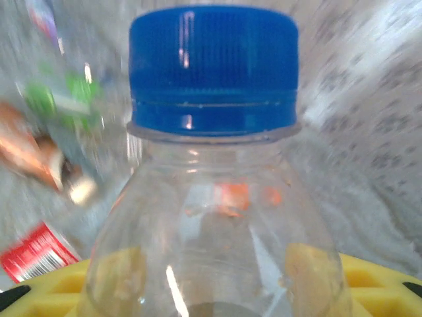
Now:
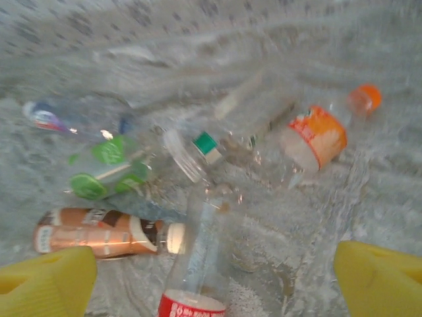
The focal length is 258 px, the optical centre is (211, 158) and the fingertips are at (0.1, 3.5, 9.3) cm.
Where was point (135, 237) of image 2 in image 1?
[50, 170]
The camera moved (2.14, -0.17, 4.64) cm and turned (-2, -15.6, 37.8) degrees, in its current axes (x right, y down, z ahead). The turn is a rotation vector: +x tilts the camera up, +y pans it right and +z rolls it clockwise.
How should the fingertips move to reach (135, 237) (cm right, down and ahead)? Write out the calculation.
Same point in image 1: (50, 170)
Lens distortion: small
With the camera's turn undone = (50, 170) rotated by (2, 15.6, -37.8) degrees = (164, 225)
Shift in x = 164 - 135 = 29 px
Pixels from centre = 164 - 211 = -47 px
Depth = (focal length * move right - pixels from centre * move ahead) / shift = (258 * 2.14 - (-47) * 4.64) / 29 = (552.12 - (-218.08)) / 29 = 770.2 / 29 = 26.6 cm
Right of the camera = (x - centre x) * depth / focal length = (135 - 211) * 26.6 / 258 = -7.8 cm
Down from the camera = (y - centre y) * depth / focal length = (237 - 158) * 26.6 / 258 = 8.1 cm
From the fingertips = (right, down, depth) - fingertips = (-7.8, 8.1, 26.6) - (0.1, 3.5, 9.3) = (-7.9, 4.6, 17.3) cm
Between the fingers? no
